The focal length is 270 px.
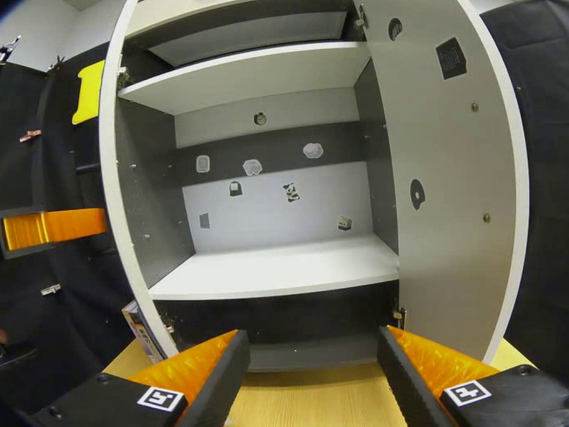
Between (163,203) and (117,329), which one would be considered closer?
(163,203)

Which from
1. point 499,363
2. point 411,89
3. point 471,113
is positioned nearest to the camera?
point 471,113

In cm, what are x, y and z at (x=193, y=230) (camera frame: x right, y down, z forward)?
(-25.1, 5.2, 70.0)

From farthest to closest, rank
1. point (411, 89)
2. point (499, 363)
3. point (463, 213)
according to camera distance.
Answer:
point (499, 363) > point (411, 89) > point (463, 213)

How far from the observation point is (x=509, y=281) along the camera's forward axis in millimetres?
133

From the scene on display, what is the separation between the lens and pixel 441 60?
0.552 ft

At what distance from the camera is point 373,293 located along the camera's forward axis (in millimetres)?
660

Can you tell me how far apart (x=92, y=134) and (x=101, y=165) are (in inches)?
22.59

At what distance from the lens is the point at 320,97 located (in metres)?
0.623

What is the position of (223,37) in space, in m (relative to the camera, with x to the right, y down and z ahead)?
(-0.167, -0.500, 0.515)

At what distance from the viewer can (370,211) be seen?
660 millimetres

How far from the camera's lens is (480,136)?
0.151m

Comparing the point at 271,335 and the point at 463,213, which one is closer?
the point at 463,213

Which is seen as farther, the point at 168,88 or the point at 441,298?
the point at 168,88

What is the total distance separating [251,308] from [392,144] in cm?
58.8

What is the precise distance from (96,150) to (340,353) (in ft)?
3.243

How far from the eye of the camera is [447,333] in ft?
0.754

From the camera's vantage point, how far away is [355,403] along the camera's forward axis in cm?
38.8

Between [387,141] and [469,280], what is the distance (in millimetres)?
335

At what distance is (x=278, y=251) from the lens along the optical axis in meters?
0.631

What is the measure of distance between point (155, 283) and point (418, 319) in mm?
492

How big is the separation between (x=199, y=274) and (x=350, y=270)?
31.0 centimetres

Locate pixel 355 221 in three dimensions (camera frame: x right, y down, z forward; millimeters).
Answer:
(183, 23, 666)
